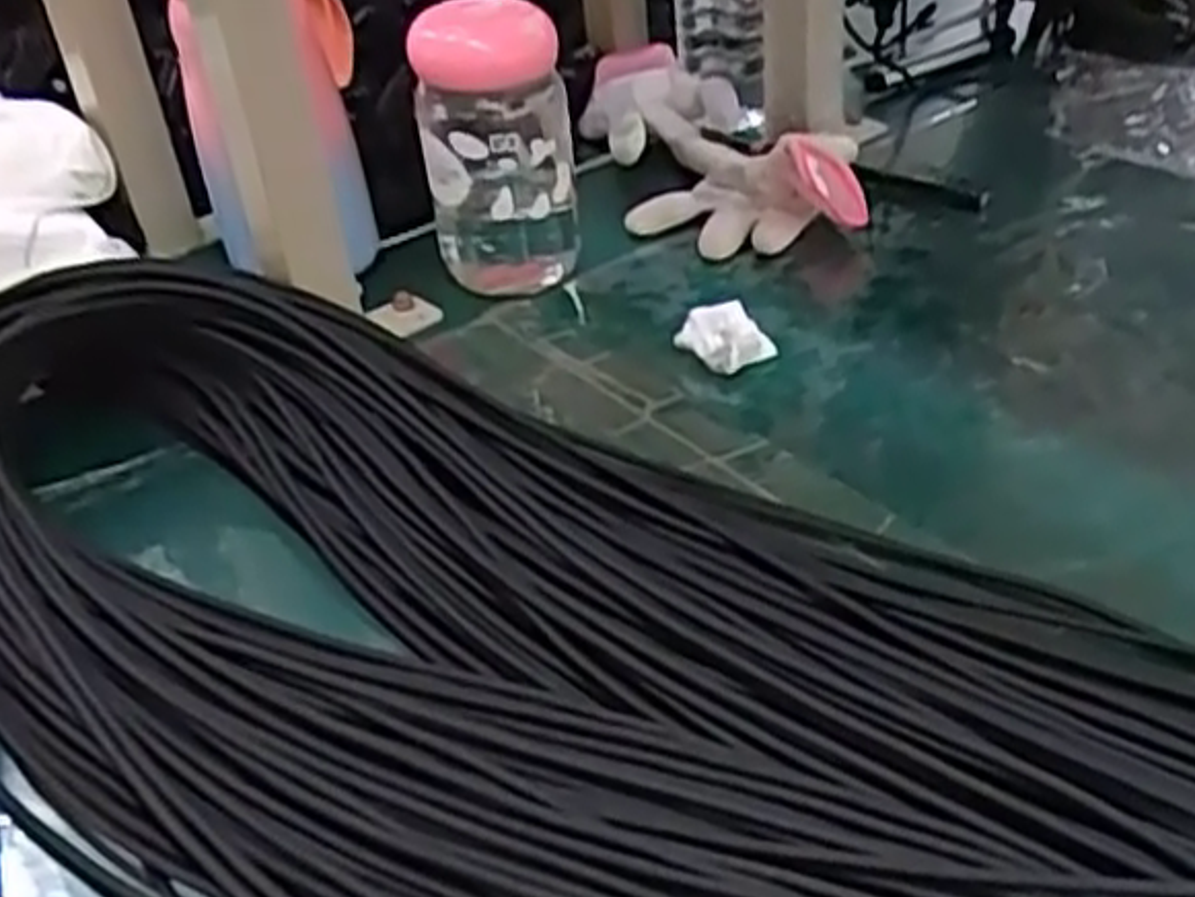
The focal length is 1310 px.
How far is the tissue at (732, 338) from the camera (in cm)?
59.8
